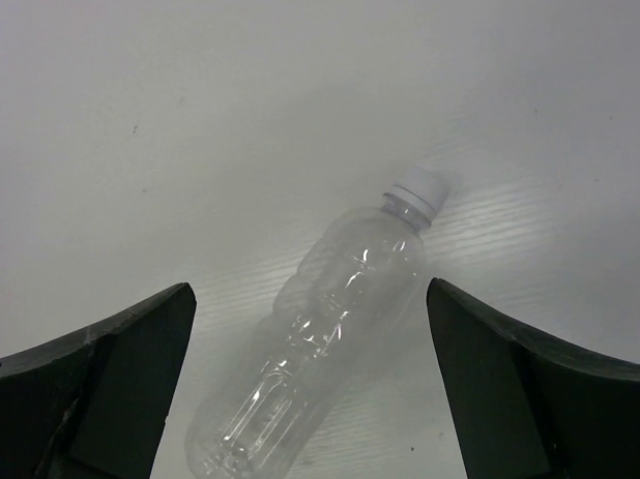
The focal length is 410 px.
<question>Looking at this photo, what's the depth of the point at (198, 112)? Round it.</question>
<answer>31cm</answer>
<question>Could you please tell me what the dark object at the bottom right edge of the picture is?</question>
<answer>A black gripper finger</answer>
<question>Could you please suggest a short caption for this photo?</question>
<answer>Clear plastic bottle between gripper fingers</answer>
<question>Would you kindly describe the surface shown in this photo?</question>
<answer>It is a plain, pale grey or white surface with a few small dark specks.</answer>
